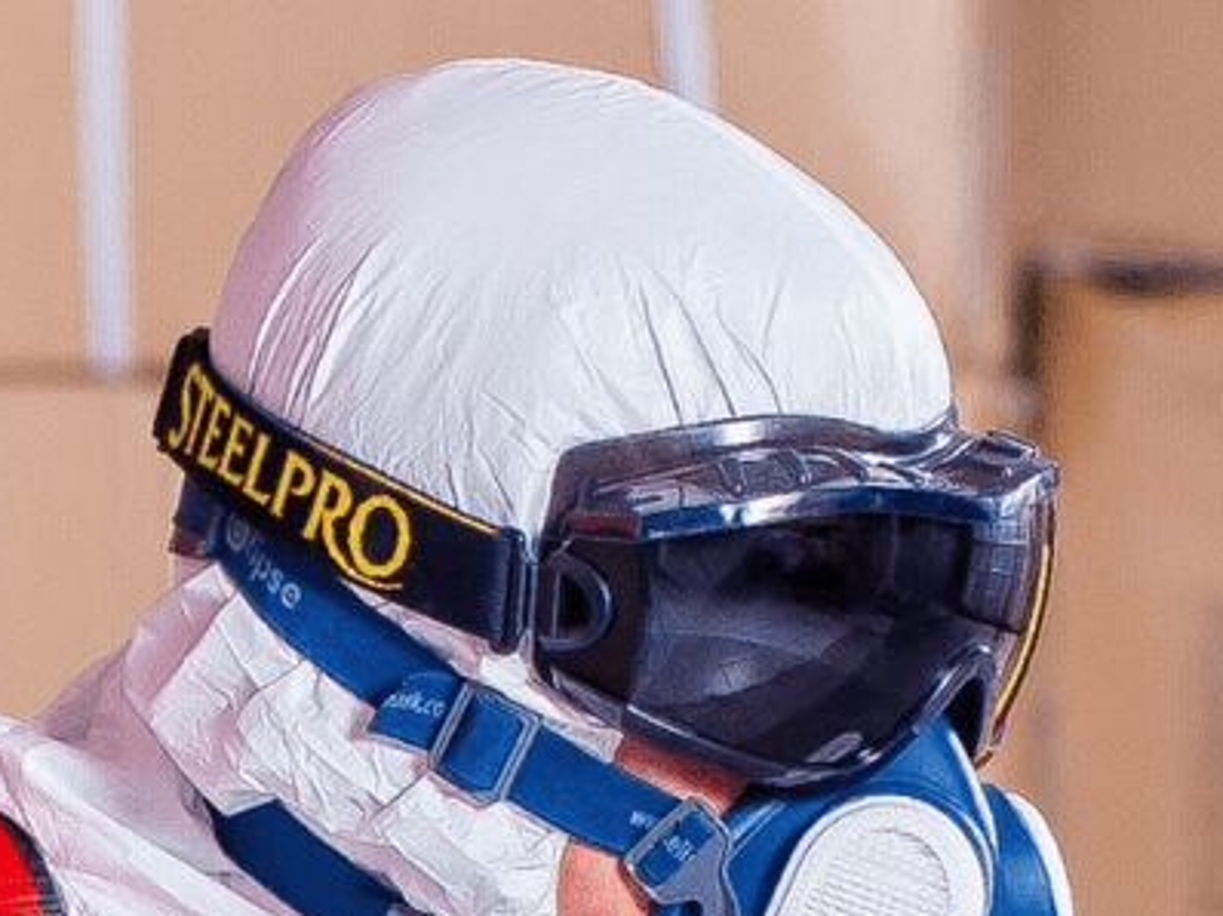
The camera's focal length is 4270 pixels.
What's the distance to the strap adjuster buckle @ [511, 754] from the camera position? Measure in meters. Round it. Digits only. 1.12
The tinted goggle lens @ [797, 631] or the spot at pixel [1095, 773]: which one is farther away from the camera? spot at pixel [1095, 773]
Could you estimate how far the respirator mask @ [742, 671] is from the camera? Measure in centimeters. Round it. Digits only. 113
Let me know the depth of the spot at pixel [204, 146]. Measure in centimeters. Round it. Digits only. 145
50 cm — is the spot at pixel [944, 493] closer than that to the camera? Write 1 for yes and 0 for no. 0
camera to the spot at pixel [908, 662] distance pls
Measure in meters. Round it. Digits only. 1.15
